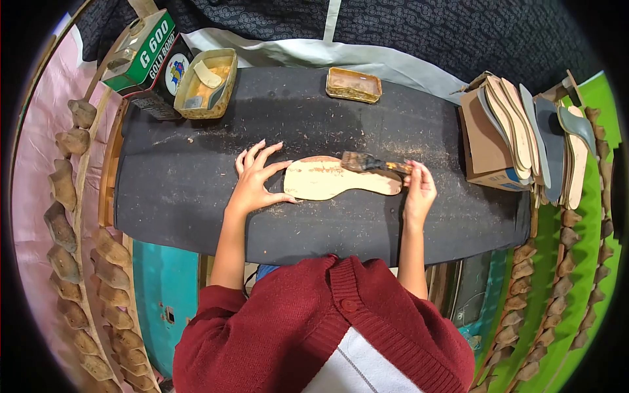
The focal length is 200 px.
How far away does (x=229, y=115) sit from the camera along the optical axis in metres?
0.42

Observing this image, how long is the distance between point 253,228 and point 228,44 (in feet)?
2.06

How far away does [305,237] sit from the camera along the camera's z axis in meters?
0.39

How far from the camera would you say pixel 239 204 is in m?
0.34

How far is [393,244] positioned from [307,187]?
220 mm

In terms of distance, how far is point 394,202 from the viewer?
16.39 inches

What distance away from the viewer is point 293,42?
0.50 m

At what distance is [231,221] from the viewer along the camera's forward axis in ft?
1.10

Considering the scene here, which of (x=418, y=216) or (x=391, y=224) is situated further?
(x=391, y=224)

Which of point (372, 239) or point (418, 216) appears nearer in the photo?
point (418, 216)

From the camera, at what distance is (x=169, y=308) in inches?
22.07

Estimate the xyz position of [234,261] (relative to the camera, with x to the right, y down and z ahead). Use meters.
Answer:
(-0.156, 0.122, 0.332)

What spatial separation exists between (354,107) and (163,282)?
0.91 meters

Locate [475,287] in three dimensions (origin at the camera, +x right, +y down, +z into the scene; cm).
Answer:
(75.8, 45.3, 68.1)

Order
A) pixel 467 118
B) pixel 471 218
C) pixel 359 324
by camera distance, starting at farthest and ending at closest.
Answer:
pixel 471 218 > pixel 467 118 > pixel 359 324

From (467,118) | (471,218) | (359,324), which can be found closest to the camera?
(359,324)

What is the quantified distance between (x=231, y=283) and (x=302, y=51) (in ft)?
2.23

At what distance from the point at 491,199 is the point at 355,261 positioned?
0.52 meters

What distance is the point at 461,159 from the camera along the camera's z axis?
1.561 ft

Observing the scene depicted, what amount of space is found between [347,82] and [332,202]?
0.928 feet

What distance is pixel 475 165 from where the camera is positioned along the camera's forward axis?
1.238 feet

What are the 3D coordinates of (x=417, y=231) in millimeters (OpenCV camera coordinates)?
(183, 69, 342)

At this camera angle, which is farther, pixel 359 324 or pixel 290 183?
pixel 290 183
